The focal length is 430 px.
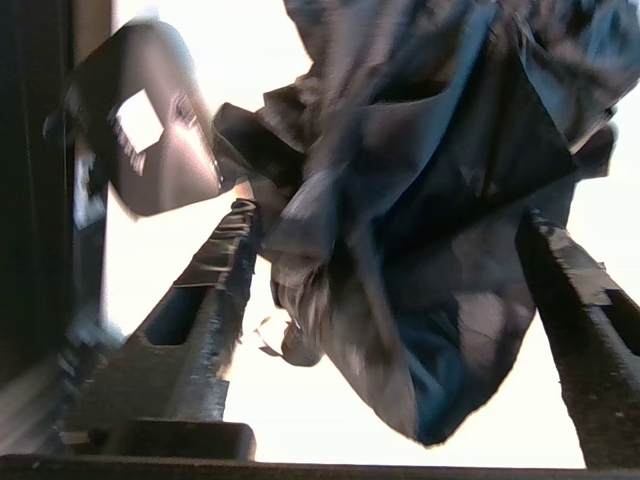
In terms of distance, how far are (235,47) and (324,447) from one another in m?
0.339

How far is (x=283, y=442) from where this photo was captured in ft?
1.377

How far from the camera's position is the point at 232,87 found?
0.253 metres

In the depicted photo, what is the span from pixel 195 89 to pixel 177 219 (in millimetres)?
105

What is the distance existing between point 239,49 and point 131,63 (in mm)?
68

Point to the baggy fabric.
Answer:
[416, 201]

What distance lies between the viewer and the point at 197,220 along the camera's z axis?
0.320 metres

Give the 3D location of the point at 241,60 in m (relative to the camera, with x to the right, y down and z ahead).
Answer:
(-0.044, -0.101, 0.243)

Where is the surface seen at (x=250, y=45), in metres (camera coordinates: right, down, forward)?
(-0.038, -0.107, 0.238)

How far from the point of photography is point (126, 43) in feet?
0.829

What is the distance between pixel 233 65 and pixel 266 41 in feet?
0.078

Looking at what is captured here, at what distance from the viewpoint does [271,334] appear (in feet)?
1.129

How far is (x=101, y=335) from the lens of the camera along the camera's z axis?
0.451 meters

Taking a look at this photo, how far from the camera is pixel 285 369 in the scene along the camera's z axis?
36.5cm

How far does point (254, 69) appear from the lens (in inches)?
9.56
